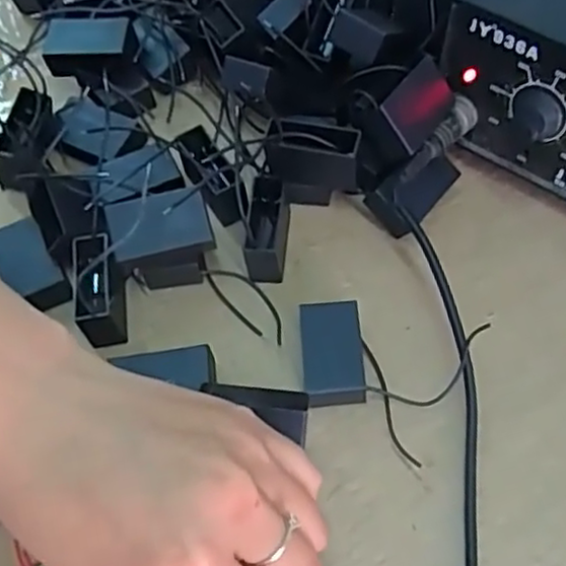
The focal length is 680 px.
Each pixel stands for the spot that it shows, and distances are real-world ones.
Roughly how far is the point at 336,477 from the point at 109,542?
0.133m

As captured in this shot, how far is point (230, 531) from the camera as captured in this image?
0.643 ft

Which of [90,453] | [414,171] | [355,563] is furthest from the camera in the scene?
[414,171]

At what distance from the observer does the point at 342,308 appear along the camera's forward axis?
331 millimetres

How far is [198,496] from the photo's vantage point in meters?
0.193

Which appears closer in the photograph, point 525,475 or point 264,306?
point 525,475

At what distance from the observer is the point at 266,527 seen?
203 mm

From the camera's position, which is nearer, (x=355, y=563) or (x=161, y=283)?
(x=355, y=563)

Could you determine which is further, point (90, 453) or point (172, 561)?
point (90, 453)

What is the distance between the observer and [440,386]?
311 mm

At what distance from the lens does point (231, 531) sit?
196mm

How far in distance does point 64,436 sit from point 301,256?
0.613 ft

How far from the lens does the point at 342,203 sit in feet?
1.253

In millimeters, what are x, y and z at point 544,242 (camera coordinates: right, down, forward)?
(140, -21, 360)

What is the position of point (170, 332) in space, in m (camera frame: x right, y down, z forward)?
(-0.056, 0.025, 0.347)

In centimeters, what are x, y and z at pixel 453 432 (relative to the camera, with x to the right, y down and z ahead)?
(7.9, 6.9, 30.5)

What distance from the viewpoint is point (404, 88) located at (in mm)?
348

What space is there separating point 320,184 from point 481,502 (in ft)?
0.594

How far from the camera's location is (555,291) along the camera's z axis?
1.116 feet

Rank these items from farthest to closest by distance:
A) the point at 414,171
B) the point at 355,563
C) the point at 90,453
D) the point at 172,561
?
1. the point at 414,171
2. the point at 355,563
3. the point at 90,453
4. the point at 172,561

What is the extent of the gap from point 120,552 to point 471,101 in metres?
0.282

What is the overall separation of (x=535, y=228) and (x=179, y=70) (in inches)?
9.05

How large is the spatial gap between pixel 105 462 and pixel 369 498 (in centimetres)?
13.6
